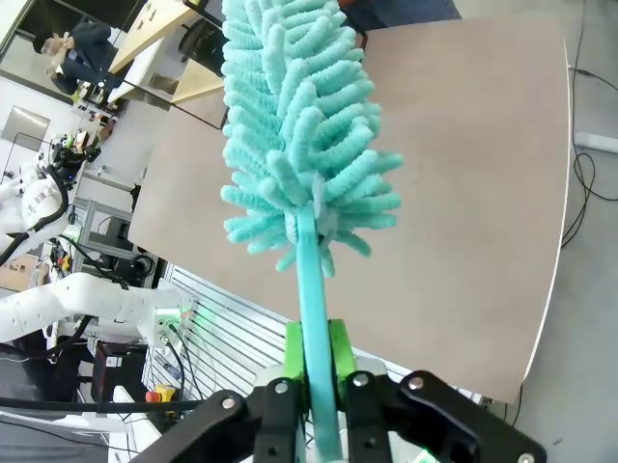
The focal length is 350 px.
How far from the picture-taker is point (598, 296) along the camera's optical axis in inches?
33.20

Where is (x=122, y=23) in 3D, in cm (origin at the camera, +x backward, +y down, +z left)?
(-473.3, -384.0, 334.3)

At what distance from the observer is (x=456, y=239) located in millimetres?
447

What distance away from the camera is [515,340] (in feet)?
1.20

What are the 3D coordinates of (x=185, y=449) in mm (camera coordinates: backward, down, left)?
(-76, 57, 33)

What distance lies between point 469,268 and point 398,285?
0.11 m

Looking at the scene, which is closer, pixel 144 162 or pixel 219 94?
pixel 219 94

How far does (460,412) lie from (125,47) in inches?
31.73

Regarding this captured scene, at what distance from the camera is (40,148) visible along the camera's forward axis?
4.39 meters

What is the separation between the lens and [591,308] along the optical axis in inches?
33.50

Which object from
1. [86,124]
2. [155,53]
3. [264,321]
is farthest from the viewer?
[86,124]

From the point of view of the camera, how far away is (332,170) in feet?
0.46

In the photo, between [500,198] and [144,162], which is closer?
[500,198]

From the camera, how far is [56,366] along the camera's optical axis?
2.04 metres

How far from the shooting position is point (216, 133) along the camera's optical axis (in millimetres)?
880

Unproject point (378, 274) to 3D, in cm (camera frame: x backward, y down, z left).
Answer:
(-51.0, 5.5, -10.4)

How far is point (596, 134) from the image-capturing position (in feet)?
3.12

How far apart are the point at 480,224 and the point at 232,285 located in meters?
0.49

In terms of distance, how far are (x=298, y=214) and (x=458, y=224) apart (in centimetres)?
37.4

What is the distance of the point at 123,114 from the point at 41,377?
3.71m

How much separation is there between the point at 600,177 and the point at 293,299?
3.815ft

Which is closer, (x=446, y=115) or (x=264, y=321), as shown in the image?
(x=446, y=115)

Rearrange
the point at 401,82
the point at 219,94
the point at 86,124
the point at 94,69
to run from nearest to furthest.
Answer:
the point at 401,82 < the point at 219,94 < the point at 94,69 < the point at 86,124
